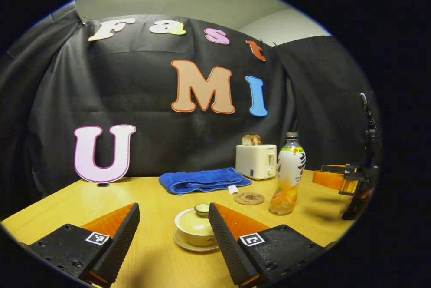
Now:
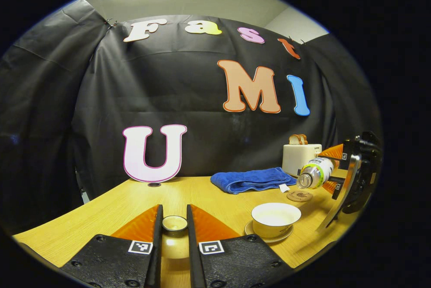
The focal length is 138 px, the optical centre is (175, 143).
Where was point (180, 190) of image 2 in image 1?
[127, 191]
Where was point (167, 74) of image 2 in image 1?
[120, 73]
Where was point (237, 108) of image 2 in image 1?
[187, 108]
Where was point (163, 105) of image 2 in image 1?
[113, 105]
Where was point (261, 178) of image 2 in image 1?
[209, 179]
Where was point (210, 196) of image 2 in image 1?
[153, 197]
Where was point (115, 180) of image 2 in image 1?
[66, 180]
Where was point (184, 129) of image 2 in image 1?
[132, 129]
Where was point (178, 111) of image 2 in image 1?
[128, 111]
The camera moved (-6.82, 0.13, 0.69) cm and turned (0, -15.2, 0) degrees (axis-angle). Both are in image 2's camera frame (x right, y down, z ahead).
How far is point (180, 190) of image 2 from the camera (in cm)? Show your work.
Match in image 1: (127, 191)
Lens distortion: too large to triangulate
Estimated depth ≈ 44.4 cm
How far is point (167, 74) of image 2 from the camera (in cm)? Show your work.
Match in image 1: (120, 73)
Lens distortion: too large to triangulate
Estimated depth ≈ 59.1 cm
